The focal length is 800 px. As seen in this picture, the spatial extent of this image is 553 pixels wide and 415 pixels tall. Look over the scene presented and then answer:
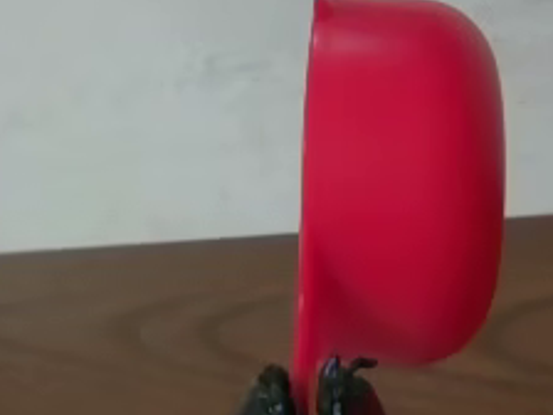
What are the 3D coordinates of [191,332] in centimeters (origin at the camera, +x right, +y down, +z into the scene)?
(-6.0, 8.8, 57.6)

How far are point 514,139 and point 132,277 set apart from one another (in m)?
0.346

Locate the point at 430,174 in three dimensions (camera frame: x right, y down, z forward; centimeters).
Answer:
(1.8, -0.4, 9.2)

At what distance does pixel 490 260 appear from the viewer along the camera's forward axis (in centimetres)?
9.7

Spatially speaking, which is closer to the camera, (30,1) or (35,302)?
(30,1)

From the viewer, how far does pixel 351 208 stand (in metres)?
0.093

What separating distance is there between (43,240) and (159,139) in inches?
9.26

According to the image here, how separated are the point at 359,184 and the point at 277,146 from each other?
1.624ft

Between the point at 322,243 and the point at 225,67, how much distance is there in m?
0.483

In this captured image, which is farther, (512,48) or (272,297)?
(272,297)

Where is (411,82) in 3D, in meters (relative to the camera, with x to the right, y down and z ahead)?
(0.016, -0.015, 0.095)

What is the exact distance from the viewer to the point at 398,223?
0.093 m

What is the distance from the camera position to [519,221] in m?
0.518

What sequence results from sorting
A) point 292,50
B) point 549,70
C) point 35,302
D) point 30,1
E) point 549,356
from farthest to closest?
1. point 35,302
2. point 30,1
3. point 292,50
4. point 549,70
5. point 549,356

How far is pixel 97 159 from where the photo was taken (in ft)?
2.267

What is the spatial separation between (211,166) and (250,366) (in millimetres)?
180

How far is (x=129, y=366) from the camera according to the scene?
0.574 meters

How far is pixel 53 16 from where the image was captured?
61.6 centimetres

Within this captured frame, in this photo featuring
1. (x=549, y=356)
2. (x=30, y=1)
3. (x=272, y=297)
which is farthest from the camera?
(x=30, y=1)

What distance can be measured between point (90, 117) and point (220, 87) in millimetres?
142

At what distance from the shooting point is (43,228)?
79.3cm

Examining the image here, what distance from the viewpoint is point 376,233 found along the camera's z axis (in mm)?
93
